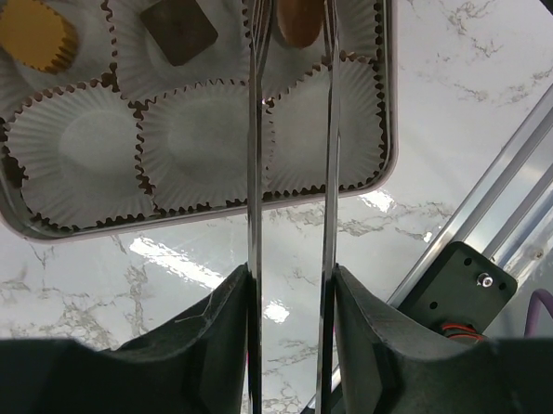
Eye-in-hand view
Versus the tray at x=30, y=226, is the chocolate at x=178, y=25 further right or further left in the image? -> Right.
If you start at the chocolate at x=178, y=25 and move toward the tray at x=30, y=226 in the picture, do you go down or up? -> Down.
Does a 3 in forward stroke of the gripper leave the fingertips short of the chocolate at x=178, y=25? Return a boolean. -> True
